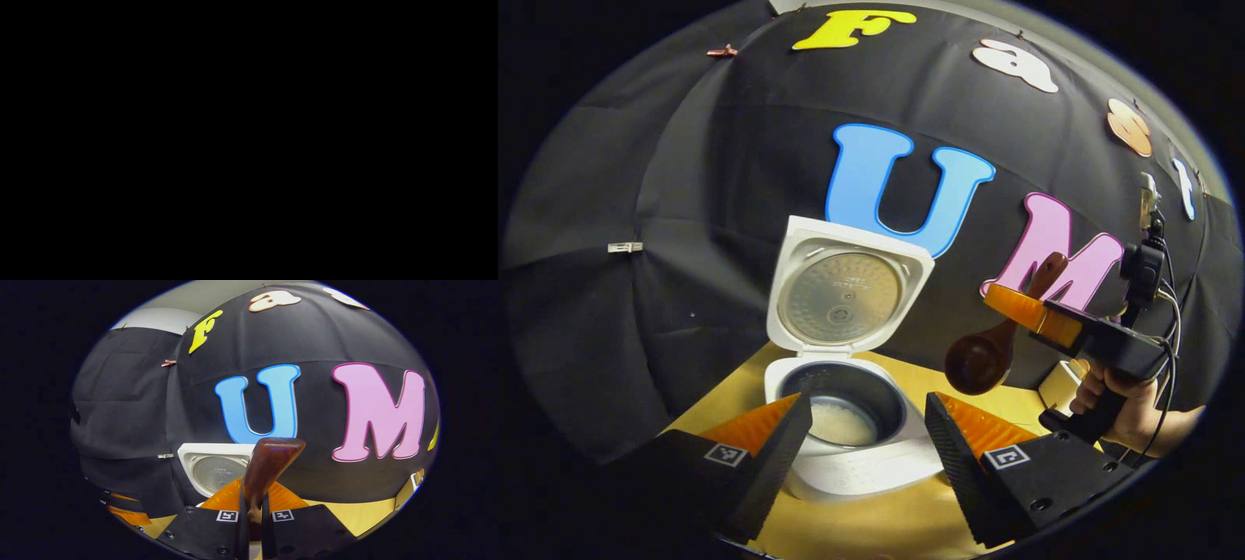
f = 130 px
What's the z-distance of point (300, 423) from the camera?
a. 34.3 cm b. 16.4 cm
a. 34.3 cm

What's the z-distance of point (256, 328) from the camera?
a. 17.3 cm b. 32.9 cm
b. 32.9 cm

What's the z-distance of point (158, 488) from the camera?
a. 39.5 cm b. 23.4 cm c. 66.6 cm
c. 66.6 cm

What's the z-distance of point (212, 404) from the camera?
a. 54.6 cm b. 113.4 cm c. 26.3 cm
a. 54.6 cm

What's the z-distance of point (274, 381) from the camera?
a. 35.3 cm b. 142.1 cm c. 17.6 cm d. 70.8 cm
a. 35.3 cm

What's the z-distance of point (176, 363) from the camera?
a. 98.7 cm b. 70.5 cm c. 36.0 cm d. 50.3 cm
b. 70.5 cm

